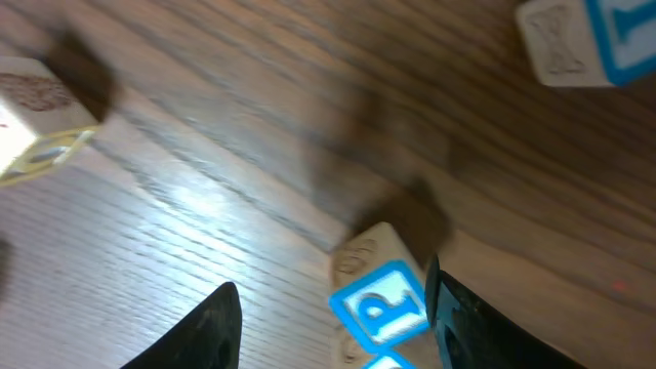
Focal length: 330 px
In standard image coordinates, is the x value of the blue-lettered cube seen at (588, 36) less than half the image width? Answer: No
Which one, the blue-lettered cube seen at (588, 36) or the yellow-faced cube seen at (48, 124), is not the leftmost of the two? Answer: The blue-lettered cube
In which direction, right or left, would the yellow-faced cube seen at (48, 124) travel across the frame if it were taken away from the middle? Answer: Left
